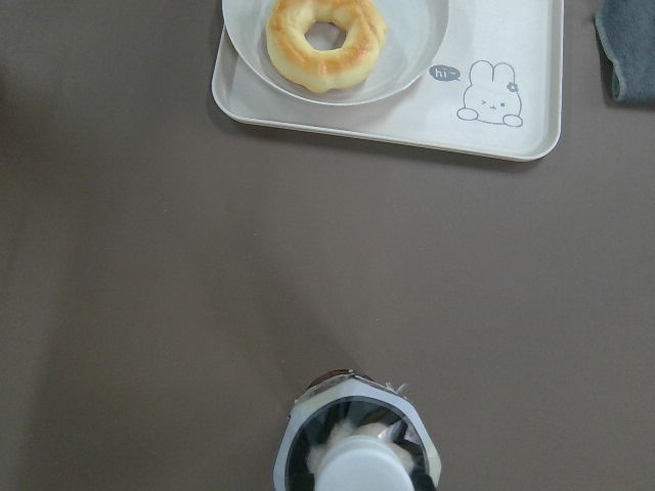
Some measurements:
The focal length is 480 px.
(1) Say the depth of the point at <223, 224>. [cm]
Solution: About 39.4 cm.
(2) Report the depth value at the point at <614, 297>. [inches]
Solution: About 15.6 in.
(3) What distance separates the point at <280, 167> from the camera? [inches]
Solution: About 16.0 in.
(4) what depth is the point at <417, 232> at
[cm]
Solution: About 40.0 cm.
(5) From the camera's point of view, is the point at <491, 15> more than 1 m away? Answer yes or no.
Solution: No.
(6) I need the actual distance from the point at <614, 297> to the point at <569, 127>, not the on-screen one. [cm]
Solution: About 15.5 cm.
